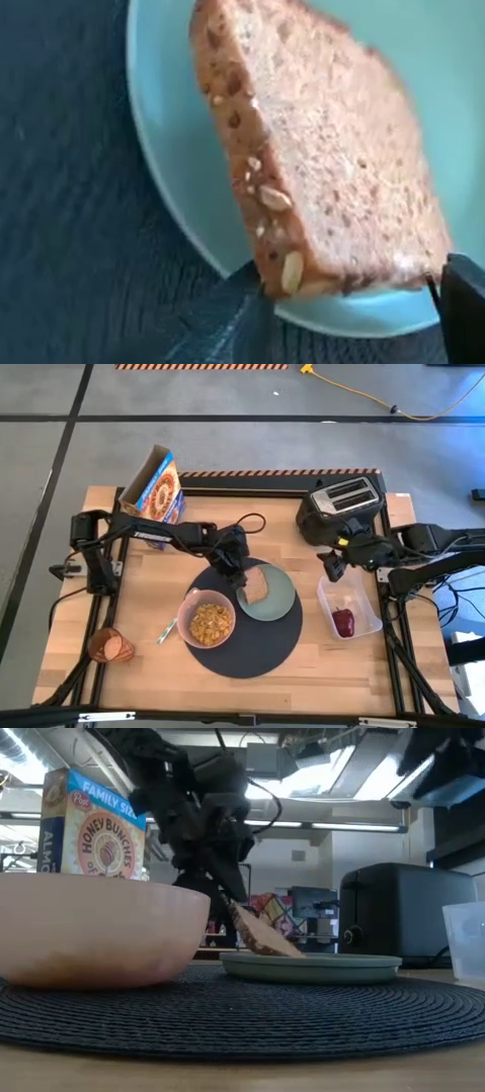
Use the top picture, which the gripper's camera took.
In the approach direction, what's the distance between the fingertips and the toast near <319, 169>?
~1.1cm
